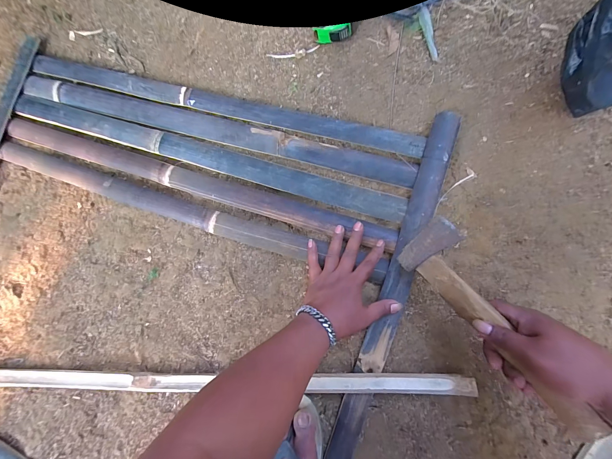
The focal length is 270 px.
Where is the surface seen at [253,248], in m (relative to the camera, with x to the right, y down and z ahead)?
(-0.094, 0.034, 0.488)

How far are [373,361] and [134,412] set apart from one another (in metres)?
0.425

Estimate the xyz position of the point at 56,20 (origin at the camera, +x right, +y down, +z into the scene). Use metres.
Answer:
(-0.553, -0.463, 0.602)

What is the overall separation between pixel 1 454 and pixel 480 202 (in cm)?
98.3

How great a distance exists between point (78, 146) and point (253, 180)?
0.381 metres

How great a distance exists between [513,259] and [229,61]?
616 mm

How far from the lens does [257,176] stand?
0.481 m

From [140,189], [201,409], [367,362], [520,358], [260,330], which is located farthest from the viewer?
[140,189]

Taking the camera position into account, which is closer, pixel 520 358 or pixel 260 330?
pixel 520 358

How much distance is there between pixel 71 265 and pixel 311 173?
511mm

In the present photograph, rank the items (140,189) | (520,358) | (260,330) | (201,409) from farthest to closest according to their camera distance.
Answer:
(140,189) > (260,330) > (520,358) > (201,409)

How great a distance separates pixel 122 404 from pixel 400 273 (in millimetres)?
538

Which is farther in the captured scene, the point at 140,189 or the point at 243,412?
the point at 140,189

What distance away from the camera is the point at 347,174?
47.5cm

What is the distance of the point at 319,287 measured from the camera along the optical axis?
0.418 metres

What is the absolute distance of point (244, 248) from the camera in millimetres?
490

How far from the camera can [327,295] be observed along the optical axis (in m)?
0.403

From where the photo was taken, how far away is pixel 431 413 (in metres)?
0.407

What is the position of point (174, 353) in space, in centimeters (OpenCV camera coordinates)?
(-23.2, 22.0, 48.0)

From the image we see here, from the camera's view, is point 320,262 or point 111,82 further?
point 111,82

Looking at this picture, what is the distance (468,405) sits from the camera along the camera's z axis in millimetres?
401

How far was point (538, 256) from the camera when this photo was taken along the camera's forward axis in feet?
1.375

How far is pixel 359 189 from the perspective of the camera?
460mm
